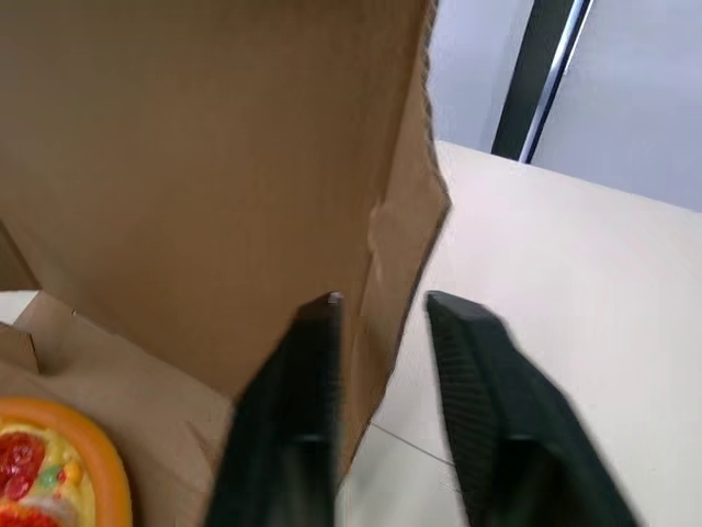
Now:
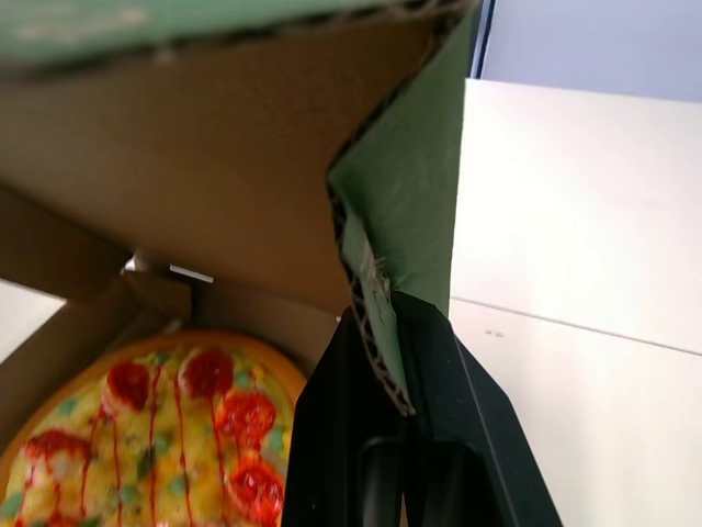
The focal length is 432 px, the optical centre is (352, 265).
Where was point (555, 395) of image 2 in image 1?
out of view
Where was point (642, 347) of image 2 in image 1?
out of view
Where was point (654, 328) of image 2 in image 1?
out of view
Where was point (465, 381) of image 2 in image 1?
on the gripper
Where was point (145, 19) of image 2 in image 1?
out of view
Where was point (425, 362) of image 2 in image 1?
on the gripper
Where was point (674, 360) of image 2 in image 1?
out of view
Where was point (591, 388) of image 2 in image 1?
out of view
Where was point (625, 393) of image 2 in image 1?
out of view
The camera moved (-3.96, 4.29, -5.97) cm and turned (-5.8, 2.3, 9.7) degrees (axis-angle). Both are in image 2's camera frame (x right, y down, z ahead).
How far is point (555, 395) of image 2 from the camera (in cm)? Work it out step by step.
Same point in image 1: out of view, so can't triangulate
Estimated depth ~ 24.8 cm
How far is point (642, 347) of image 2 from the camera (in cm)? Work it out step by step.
Same point in image 1: out of view, so can't triangulate
Estimated depth ~ 26.9 cm
